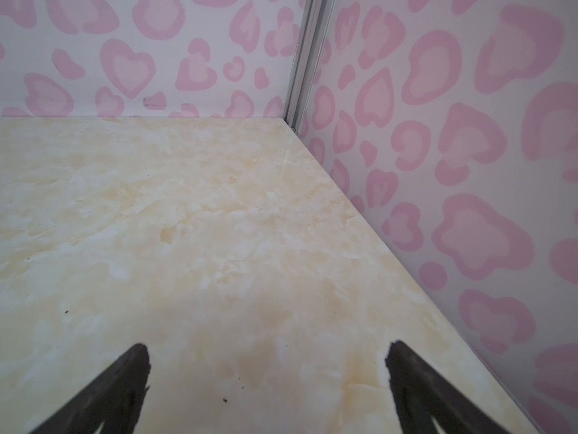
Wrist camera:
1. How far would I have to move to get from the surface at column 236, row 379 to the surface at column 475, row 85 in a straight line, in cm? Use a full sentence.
The estimated distance from the surface at column 475, row 85 to the surface at column 236, row 379 is 33.9 centimeters.
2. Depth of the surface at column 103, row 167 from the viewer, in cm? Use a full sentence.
By my estimate, the surface at column 103, row 167 is 27.6 centimeters from the camera.
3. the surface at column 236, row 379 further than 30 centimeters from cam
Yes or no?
no
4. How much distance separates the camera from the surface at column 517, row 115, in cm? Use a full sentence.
By my estimate, the surface at column 517, row 115 is 24.3 centimeters from the camera.
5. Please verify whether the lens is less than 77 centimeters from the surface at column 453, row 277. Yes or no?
yes
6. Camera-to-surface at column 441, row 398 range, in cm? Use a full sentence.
The estimated depth of the surface at column 441, row 398 from the camera is 7.0 centimeters.
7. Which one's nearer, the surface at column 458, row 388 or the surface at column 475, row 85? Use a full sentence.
The nearer to the camera, of the surface at column 458, row 388 and the surface at column 475, row 85, is the surface at column 458, row 388.
